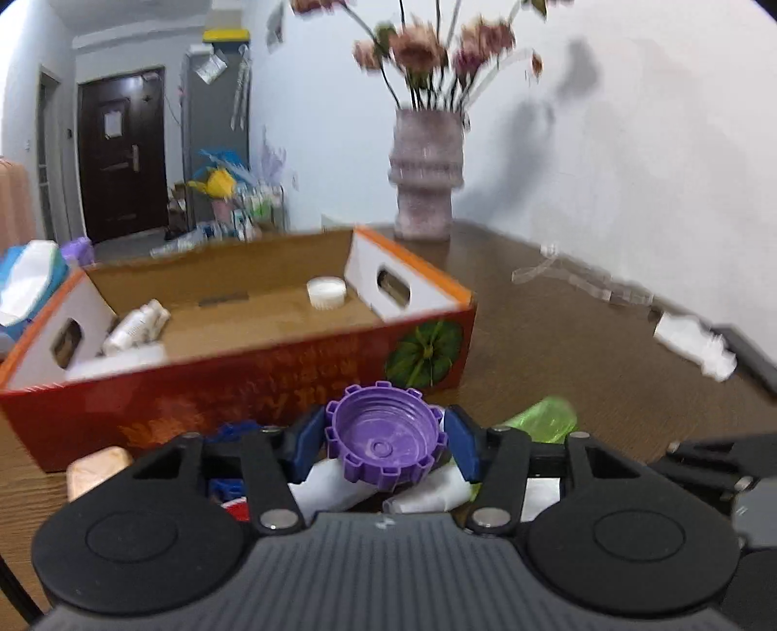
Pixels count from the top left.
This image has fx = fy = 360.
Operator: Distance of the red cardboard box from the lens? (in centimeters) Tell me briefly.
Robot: Estimated at 18.5 centimetres.
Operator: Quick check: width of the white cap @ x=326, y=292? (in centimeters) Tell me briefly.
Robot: Around 4.2 centimetres, I'd say.
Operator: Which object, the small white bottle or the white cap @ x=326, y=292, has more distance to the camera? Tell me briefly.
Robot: The white cap.
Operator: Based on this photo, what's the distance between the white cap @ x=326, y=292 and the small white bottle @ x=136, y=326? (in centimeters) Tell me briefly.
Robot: About 19.9 centimetres.
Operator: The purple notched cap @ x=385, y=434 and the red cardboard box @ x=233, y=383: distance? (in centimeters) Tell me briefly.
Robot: About 9.0 centimetres.
